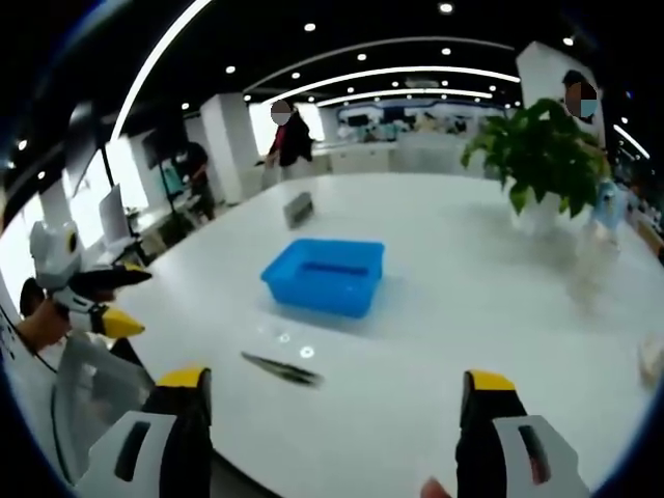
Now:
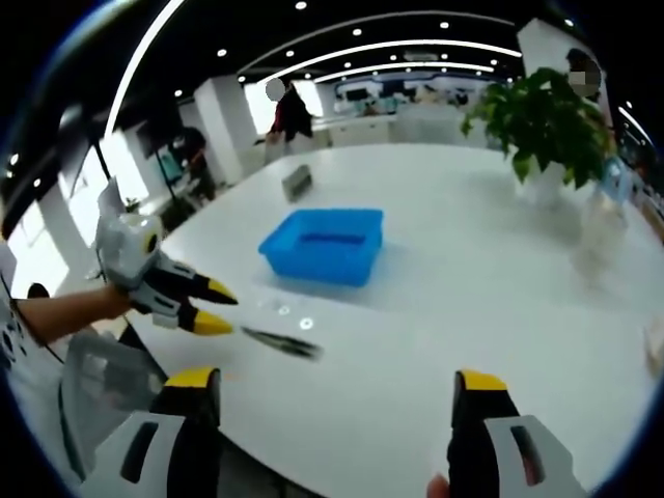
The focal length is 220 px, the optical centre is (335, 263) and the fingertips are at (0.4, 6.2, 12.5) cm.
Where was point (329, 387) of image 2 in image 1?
[329, 414]
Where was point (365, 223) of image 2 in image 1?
[367, 255]
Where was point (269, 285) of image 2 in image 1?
[269, 312]
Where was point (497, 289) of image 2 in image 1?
[493, 319]
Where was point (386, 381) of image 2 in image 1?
[385, 407]
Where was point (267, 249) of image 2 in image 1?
[269, 277]
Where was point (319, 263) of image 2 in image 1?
[321, 293]
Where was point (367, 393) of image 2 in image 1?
[367, 419]
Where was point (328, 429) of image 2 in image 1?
[328, 452]
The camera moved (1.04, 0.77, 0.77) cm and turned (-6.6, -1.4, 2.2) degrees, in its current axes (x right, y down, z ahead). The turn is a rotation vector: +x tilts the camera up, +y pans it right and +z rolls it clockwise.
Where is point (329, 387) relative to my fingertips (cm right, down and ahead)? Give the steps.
In image 1: (329, 414)
Lens distortion: large, but it has little effect on this depth
With the camera's turn undone = (329, 414) rotated by (6.6, 1.4, -2.2) degrees = (340, 379)
Shift in x = 340 - 329 = 11 px
Pixels from centre = 340 - 335 = 5 px
Depth = (focal length * move right - pixels from centre * move ahead) / shift = (220 * 1.04 - 5 * 0.77) / 11 = (228.8 - 3.85) / 11 = 224.95 / 11 = 20.4 cm
Right of the camera ~ -0.6 cm
Down from the camera ~ 12.9 cm
From the fingertips = (right, down, depth) - fingertips = (-0.6, 12.9, 20.4) - (0.4, 6.2, 12.5) = (-1.0, 6.7, 7.9) cm
Between the fingers? no
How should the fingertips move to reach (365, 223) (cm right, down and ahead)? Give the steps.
In image 1: (367, 255)
Lens distortion: small
With the camera's turn undone = (367, 255) rotated by (6.6, 1.4, -2.2) degrees = (372, 228)
Shift in x = 372 - 365 = 7 px, too small to triangulate
Estimated depth ~ 35.3 cm
Right of the camera ~ 5.0 cm
Down from the camera ~ -6.5 cm
From the fingertips = (right, down, depth) - fingertips = (5.0, -6.5, 35.3) - (0.4, 6.2, 12.5) = (4.6, -12.7, 22.8) cm
Between the fingers? no
